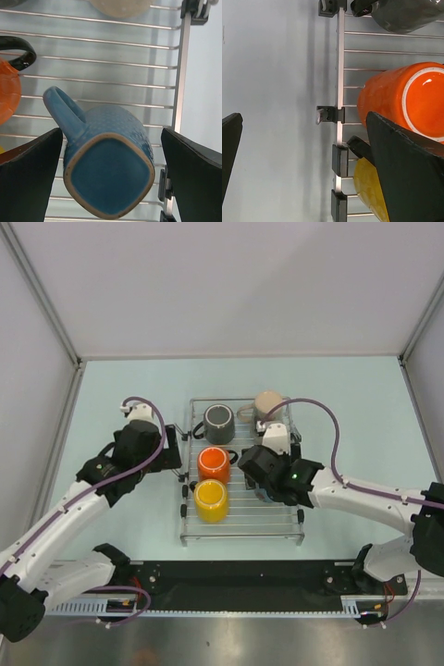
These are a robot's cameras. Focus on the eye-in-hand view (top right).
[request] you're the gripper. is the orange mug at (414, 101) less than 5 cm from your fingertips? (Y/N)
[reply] N
